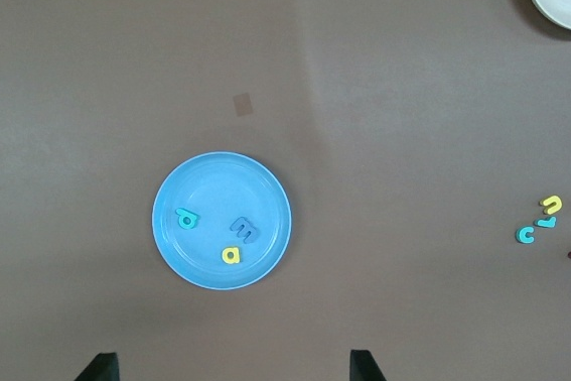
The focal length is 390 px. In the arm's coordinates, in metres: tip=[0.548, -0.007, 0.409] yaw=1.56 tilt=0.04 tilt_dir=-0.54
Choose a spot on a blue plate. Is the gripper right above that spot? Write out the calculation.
Blue plate: at (221, 209)
Spot straight below the gripper: (259, 219)
Error right in the picture ≈ -0.056 m
Error up in the picture ≈ 0.016 m
Picture right, in the arm's axes = (cos(yaw), sin(yaw)) = (cos(1.56), sin(1.56)) = (0.011, 1.000)
Picture up, in the arm's axes = (-sin(yaw), cos(yaw)) = (-1.000, 0.011)
Move = error right × picture right + error up × picture up = -0.056 × (0.011, 1.000) + 0.016 × (-1.000, 0.011) = (-0.017, -0.056) m
Goal = tip + move = (0.548, -0.007) + (-0.017, -0.056) = (0.531, -0.063) m
Length of the move = √((-0.017)² + (-0.056)²) = 0.059 m
Lined up (within 0.02 m)? 0.059 ≥ 0.02, so no
